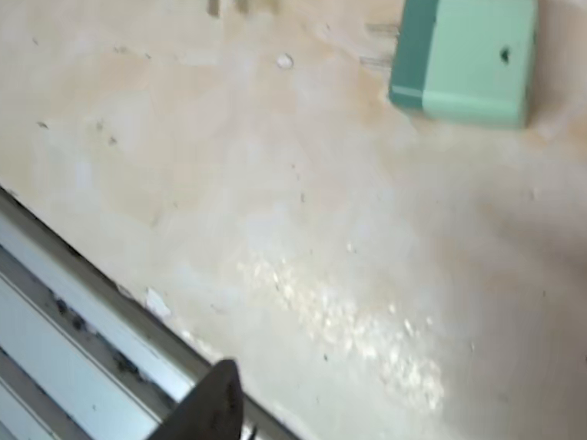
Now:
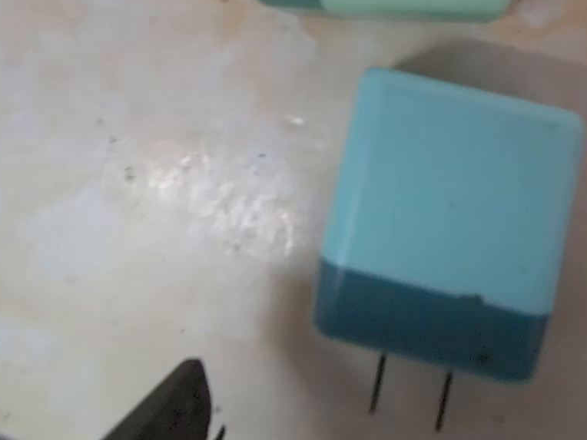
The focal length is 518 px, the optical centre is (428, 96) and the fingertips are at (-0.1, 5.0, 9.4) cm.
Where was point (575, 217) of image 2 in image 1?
[566, 263]
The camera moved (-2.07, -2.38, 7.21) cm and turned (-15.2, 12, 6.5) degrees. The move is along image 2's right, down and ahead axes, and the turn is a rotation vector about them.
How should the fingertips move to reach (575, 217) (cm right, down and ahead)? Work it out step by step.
Match in image 1: (566, 263)
Lens distortion: small
Without the rotation = (566, 263) rotated by (15.2, -12, -6.5) degrees = (460, 108)
Parallax in x = 460 - 575 = -115 px
Pixels from centre = 460 - 428 = 32 px
Depth = (focal length × move right - pixels from centre × move ahead) / parallax = (518 × (-2.07) - 32 × 7.21) / (-115) = (-1072.26 - 230.72) / (-115) = -1302.98 / (-115) = 11.3 cm
Right of the camera = (x - centre x) × depth / focal length = (575 - 428) × 11.3 / 518 = 3.2 cm
Down from the camera = (y - centre y) × depth / focal length = (217 - 96) × 11.3 / 518 = 2.6 cm
From the fingertips = (right, down, depth) - fingertips = (3.2, 2.6, 11.3) - (-0.1, 5.0, 9.4) = (3.3, -2.4, 1.9) cm
Between the fingers? no
